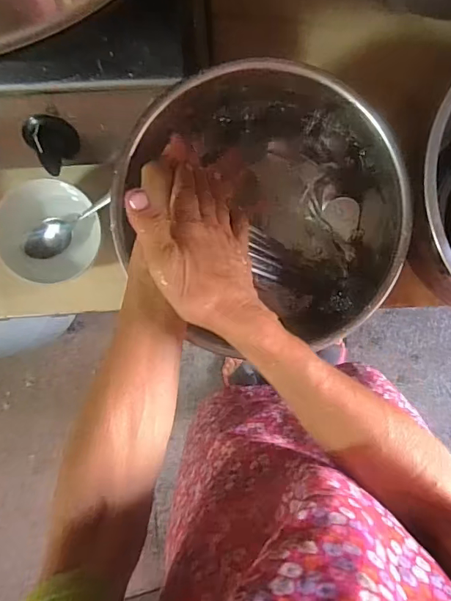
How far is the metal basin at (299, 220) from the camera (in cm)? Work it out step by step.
Opposite edges: (132, 131), (409, 249)
Physical size ≈ 28.8 cm
Apparent size = √((409 − 132)² + (249 − 131)²) = 301 px
Focal length ≈ 470 px
Distance from the camera = focal length × physical size ÷ apparent size = 470 × 28.8 ÷ 301 = 45.0 cm
